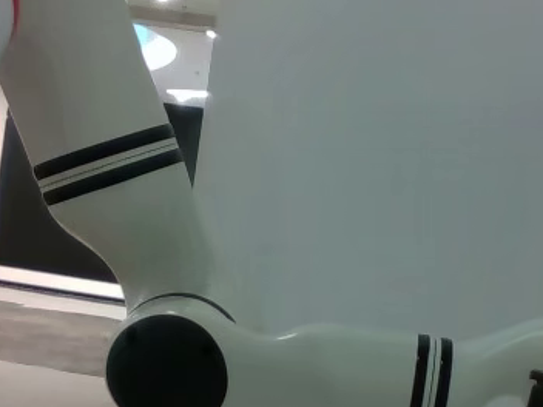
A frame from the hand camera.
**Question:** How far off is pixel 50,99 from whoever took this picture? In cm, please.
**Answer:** Around 42.6 cm.

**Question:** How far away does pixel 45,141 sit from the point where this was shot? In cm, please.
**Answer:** Around 43.1 cm.

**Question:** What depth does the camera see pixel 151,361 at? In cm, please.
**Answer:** Around 42.8 cm.

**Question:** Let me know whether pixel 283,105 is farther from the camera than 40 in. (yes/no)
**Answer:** No.

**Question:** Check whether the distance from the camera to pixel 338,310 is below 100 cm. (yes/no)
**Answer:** Yes.

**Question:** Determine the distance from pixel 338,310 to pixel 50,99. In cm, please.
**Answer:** Around 33.9 cm.

